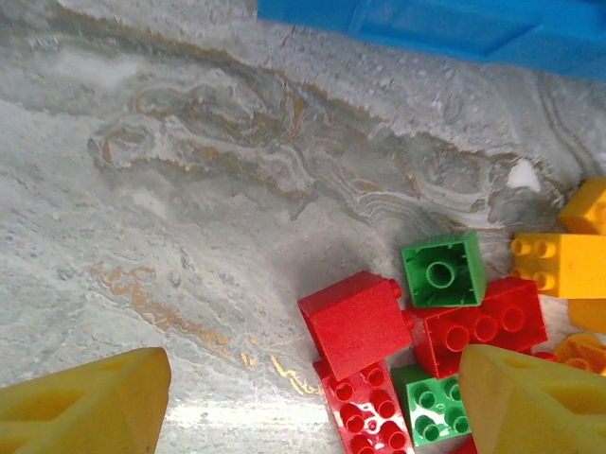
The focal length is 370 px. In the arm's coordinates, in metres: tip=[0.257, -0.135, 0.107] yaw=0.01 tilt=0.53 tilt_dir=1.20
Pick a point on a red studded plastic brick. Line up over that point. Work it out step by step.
Red studded plastic brick: at (363, 401)
Where the gripper would land: (272, 307)
Offset right in the image ≈ 0.042 m
Offset up in the image ≈ -0.043 m
Image right, in the arm's axes = (cos(yaw), sin(yaw)) = (cos(0.01), sin(0.01)) = (1.000, 0.010)
Image up, in the arm's axes = (-sin(yaw), cos(yaw)) = (-0.010, 1.000)
Move = offset right × image right + offset up × image up = 0.042 × (1.000, 0.010) + (-0.043) × (-0.010, 1.000) = (0.042, -0.043) m
Goal = tip + move = (0.257, -0.135) + (0.042, -0.043) = (0.299, -0.178) m
Distance to move = √(0.042² + (-0.043)²) = 0.060 m
Lined up before the move (within 0.02 m)? 0.060 ≥ 0.02, so no
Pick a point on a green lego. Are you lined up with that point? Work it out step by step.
Green lego: at (442, 265)
Where the gripper would land: (272, 307)
Offset right in the image ≈ 0.085 m
Offset up in the image ≈ 0.020 m
Image right, in the arm's axes = (cos(yaw), sin(yaw)) = (cos(0.01), sin(0.01)) = (1.000, 0.010)
Image up, in the arm's axes = (-sin(yaw), cos(yaw)) = (-0.010, 1.000)
Move = offset right × image right + offset up × image up = 0.085 × (1.000, 0.010) + 0.020 × (-0.010, 1.000) = (0.085, 0.021) m
Goal = tip + move = (0.257, -0.135) + (0.085, 0.021) = (0.342, -0.114) m
Distance to move = √(0.085² + 0.021²) = 0.088 m
Lined up (within 0.02 m)? 0.088 ≥ 0.02, so no
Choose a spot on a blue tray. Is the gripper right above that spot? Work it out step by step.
Blue tray: at (547, 35)
Where the gripper would land: (272, 307)
Offset right in the image ≈ 0.111 m
Offset up in the image ≈ 0.119 m
Image right, in the arm's axes = (cos(yaw), sin(yaw)) = (cos(0.01), sin(0.01)) = (1.000, 0.010)
Image up, in the arm's axes = (-sin(yaw), cos(yaw)) = (-0.010, 1.000)
Move = offset right × image right + offset up × image up = 0.111 × (1.000, 0.010) + 0.119 × (-0.010, 1.000) = (0.110, 0.120) m
Goal = tip + move = (0.257, -0.135) + (0.110, 0.120) = (0.367, -0.015) m
Distance to move = √(0.110² + 0.120²) = 0.163 m
Lined up (within 0.02 m)? 0.163 ≥ 0.02, so no
